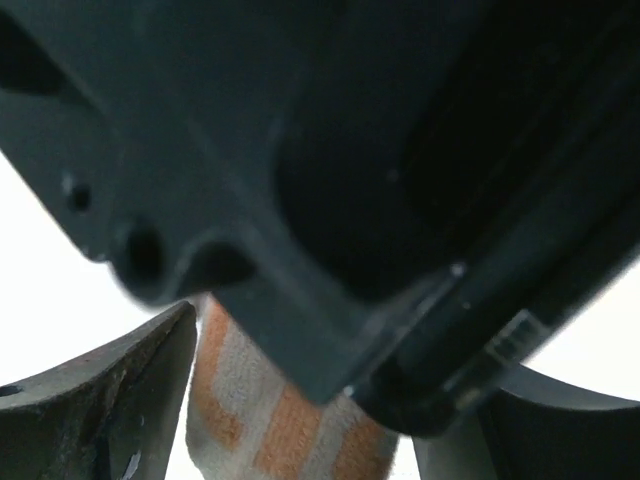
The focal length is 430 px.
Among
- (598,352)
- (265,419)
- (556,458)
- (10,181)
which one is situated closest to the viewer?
(556,458)

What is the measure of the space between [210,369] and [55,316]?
2.86 inches

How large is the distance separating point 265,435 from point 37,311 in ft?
0.316

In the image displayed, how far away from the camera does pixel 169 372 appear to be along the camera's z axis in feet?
0.377

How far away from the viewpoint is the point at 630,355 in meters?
0.174

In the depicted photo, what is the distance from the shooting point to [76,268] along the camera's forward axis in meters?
0.140

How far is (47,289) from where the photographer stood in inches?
5.60

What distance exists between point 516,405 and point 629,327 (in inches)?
5.36

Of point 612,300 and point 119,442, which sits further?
point 612,300

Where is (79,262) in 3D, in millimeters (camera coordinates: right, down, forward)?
(-79, 7, 139)

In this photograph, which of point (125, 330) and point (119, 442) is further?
point (125, 330)

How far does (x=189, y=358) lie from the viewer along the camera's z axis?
0.135 metres

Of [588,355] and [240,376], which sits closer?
[240,376]

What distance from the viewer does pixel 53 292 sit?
143 millimetres

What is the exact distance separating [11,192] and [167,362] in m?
0.074

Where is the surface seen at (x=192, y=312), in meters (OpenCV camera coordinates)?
(-0.041, 0.023, 0.139)

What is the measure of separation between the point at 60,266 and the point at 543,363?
0.597 feet

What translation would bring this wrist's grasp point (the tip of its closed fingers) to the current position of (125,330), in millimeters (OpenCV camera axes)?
(-61, 11, 2)

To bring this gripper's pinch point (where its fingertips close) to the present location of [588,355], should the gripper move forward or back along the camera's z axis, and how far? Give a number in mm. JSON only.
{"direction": "forward", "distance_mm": 23}

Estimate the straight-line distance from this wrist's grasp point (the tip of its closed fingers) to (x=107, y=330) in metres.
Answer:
0.068

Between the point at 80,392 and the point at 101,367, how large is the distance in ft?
0.045

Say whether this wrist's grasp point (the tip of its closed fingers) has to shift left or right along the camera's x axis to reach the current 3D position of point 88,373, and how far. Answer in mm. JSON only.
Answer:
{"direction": "left", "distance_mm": 35}

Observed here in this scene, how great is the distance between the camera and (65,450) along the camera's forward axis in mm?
64

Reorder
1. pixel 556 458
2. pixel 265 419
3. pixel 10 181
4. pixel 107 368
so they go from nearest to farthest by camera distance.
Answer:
pixel 556 458
pixel 107 368
pixel 265 419
pixel 10 181

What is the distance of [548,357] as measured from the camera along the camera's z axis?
171mm

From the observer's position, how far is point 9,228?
13.3cm

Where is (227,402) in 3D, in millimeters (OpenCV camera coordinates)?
(-23, 41, 108)
